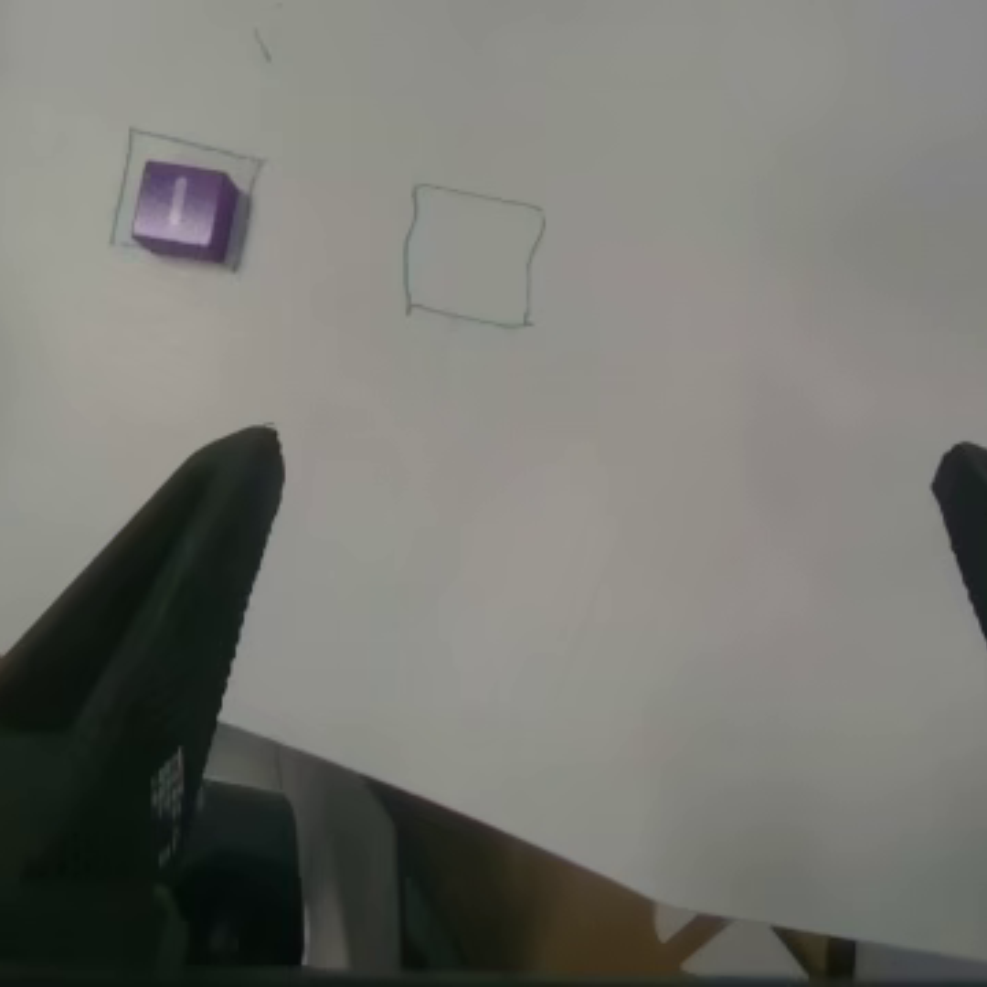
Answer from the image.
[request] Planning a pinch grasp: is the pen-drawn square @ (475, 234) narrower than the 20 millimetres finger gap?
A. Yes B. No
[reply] B
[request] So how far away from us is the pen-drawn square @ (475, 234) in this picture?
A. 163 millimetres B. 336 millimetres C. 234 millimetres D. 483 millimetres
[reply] B
